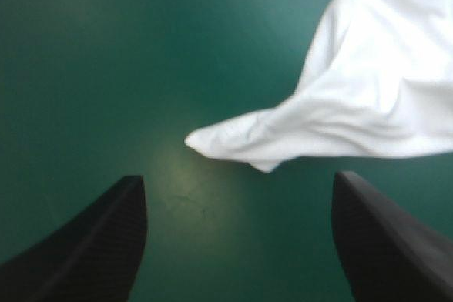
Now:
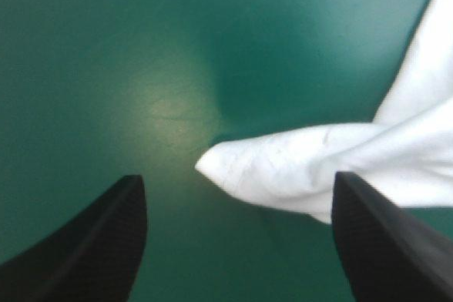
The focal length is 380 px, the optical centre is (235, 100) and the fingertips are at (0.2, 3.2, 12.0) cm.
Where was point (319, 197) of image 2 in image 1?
[252, 149]
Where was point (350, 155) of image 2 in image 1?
[264, 120]
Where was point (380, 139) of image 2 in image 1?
[278, 109]
